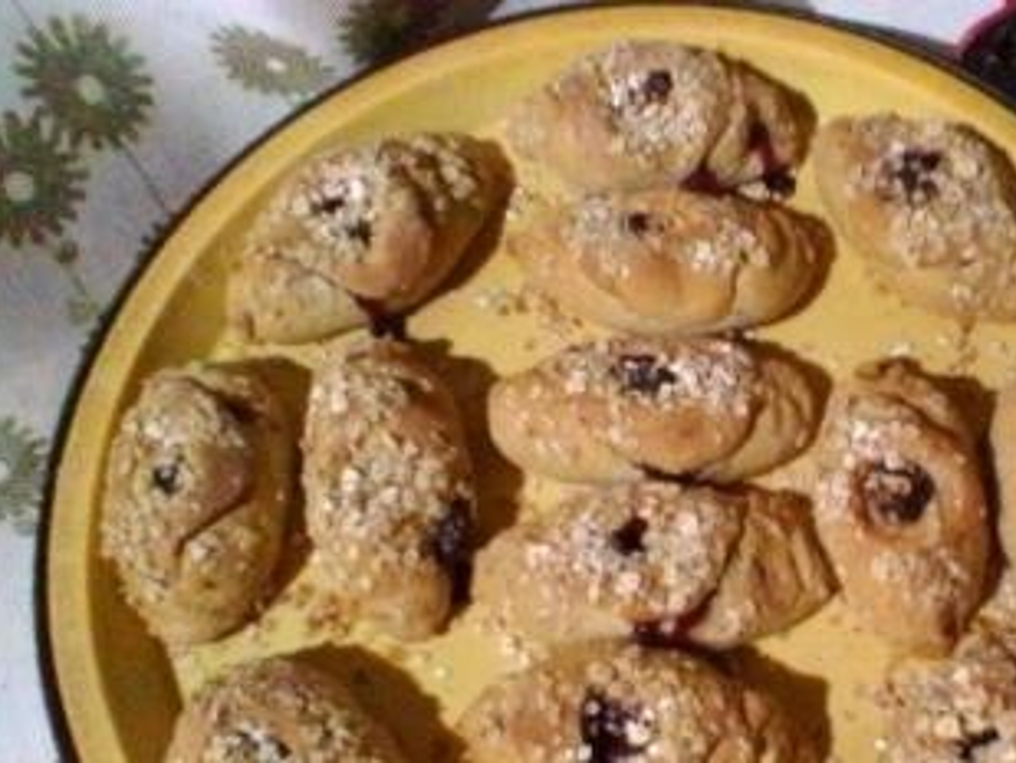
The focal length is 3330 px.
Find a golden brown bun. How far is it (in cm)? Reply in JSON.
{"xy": [655, 567], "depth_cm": 88.2}
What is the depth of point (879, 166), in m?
0.906
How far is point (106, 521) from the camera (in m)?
0.891
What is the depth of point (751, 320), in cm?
91.7
